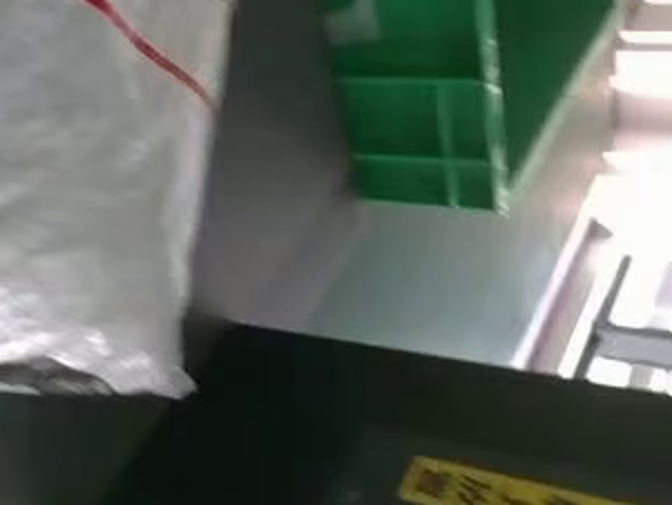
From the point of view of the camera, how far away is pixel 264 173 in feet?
1.558

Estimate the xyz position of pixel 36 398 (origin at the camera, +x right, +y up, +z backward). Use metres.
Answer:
(-0.109, -0.053, -0.341)

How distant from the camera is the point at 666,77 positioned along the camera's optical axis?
4.011m

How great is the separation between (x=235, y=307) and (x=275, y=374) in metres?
0.053

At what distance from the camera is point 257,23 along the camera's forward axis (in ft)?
1.522

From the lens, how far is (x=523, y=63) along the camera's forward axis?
0.651 m

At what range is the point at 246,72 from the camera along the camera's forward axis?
45.7 cm

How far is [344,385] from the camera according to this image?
40.0 cm

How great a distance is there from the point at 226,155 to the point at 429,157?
141 mm

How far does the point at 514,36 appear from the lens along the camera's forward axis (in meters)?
0.675

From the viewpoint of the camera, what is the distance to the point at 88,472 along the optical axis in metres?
0.368

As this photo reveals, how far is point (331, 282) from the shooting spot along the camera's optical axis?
1.800 ft

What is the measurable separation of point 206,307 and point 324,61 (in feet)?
0.540

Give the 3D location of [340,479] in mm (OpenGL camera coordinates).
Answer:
(1, -87, -361)

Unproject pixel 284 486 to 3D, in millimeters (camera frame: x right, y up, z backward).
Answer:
(-20, -90, -364)
